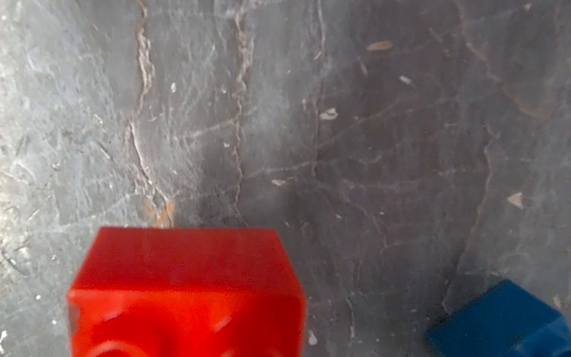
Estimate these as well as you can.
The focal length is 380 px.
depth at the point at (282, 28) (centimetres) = 10.6
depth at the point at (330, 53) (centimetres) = 11.2
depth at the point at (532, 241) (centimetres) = 15.0
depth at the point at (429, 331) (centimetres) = 14.9
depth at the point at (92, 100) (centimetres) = 9.4
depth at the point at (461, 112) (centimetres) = 12.9
